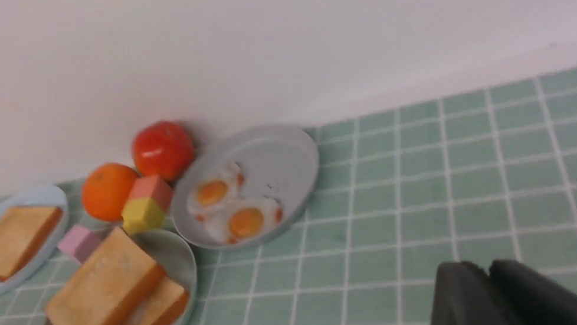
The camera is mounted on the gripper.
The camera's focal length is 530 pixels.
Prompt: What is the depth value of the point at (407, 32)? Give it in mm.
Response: Roughly 598 mm.

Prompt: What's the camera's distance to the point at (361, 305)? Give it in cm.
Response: Roughly 46.3 cm.

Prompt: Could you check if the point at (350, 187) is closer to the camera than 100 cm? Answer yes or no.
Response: yes

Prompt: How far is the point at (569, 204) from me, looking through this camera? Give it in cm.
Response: That's 45.7 cm.

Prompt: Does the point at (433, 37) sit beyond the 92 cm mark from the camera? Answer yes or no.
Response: no

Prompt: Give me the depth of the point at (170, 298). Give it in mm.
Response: Maybe 526 mm.

